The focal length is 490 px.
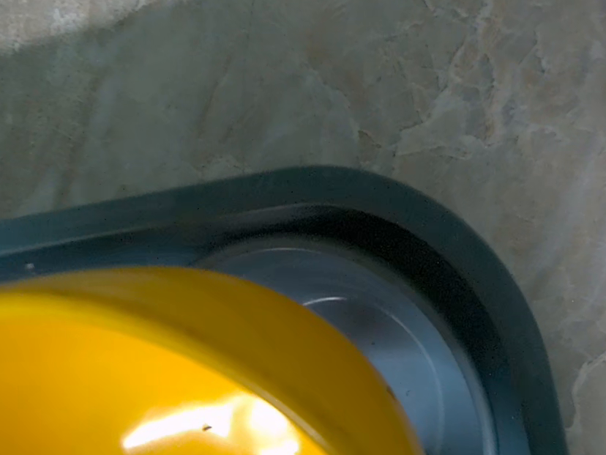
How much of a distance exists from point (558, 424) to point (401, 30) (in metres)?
0.133

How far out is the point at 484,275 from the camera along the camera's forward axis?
0.093 meters

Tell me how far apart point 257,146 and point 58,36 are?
96mm

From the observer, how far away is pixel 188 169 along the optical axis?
21.0 centimetres

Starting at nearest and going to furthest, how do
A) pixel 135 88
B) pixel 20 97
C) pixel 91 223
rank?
pixel 91 223 < pixel 135 88 < pixel 20 97

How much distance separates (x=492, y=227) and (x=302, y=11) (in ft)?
0.329

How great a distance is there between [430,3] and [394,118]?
38 mm

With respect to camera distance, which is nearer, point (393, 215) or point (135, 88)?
point (393, 215)

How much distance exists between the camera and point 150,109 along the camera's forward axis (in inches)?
8.54

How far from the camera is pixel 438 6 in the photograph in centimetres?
16.7

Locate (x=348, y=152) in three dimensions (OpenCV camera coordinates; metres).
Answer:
(0.018, -0.025, 0.182)

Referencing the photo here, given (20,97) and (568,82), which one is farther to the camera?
(20,97)

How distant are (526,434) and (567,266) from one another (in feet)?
0.257

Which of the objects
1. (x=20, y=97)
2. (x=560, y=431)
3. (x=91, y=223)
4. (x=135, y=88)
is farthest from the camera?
(x=20, y=97)

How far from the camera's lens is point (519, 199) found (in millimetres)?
156

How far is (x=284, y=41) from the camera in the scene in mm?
192

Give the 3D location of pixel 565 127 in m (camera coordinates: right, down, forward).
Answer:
(0.086, -0.032, 0.149)

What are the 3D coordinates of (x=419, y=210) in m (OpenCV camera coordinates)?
(0.024, -0.003, 0.099)

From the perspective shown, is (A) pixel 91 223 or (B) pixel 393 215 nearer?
(B) pixel 393 215

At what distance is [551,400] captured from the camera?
88 mm

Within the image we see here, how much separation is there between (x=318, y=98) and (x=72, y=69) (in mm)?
106

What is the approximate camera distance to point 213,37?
204 millimetres

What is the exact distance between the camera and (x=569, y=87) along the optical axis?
14.8 centimetres
